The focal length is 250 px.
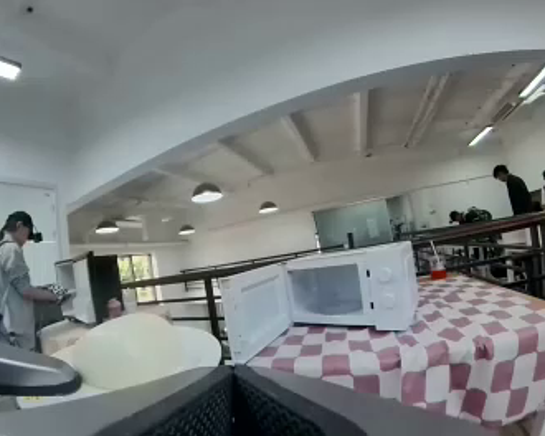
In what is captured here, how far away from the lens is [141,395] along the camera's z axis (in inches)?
2.74

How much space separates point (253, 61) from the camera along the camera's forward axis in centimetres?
193.2

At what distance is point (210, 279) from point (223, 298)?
1.427 metres

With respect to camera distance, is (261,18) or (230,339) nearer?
(230,339)

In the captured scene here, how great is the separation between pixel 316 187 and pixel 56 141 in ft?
15.801

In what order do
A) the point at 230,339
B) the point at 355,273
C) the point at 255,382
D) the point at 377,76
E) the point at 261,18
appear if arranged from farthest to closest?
the point at 261,18 → the point at 377,76 → the point at 355,273 → the point at 230,339 → the point at 255,382

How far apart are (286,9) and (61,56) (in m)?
2.364

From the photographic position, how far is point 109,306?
1.276 m

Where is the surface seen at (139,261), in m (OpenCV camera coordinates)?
(-2.687, 0.875, 4.567)

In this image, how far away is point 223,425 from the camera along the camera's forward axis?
84 mm

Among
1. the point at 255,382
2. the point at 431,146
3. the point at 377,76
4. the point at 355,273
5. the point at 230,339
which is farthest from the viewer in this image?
the point at 431,146

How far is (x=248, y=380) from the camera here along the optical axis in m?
0.090

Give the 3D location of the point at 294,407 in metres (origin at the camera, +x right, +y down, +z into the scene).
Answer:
(0.009, 0.063, 0.071)

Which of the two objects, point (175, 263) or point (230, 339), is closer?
point (230, 339)

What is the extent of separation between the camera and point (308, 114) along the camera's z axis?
4.418 metres

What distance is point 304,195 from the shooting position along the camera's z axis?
18.316 ft

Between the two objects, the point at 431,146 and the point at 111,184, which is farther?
the point at 431,146

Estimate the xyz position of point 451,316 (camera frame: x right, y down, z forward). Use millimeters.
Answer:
(594, 305, 708)

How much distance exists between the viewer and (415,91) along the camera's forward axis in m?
3.791

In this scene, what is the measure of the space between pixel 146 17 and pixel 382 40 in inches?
90.38

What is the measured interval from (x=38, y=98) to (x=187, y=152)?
2.329 m

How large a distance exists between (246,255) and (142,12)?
460.1cm

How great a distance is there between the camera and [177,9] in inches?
83.06
